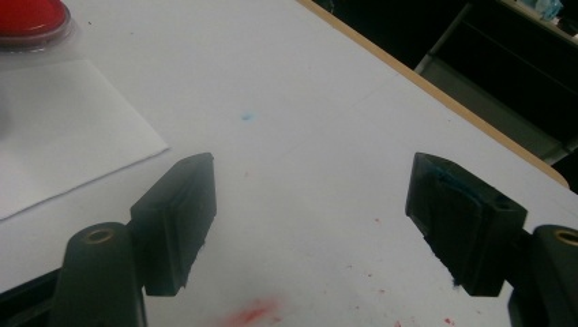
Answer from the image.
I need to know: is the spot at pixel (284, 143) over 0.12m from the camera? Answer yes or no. Yes
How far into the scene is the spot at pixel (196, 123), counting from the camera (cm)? 21.9
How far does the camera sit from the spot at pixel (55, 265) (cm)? 13.2
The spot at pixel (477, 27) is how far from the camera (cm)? 131.5
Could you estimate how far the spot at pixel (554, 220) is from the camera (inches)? 12.3
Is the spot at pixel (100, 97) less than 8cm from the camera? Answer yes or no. No
